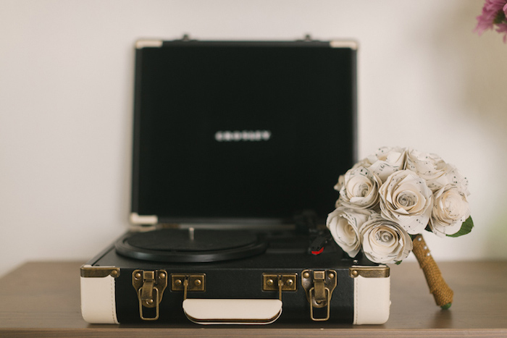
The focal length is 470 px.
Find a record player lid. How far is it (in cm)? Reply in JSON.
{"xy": [240, 129], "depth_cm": 72.5}
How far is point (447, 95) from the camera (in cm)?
73.7
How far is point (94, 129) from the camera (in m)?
0.735
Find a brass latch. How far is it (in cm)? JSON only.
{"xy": [319, 289], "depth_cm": 50.6}
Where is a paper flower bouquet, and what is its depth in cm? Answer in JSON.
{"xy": [400, 209], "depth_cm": 50.0}
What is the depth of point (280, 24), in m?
0.738
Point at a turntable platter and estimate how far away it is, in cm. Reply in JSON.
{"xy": [190, 244], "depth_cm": 55.9}
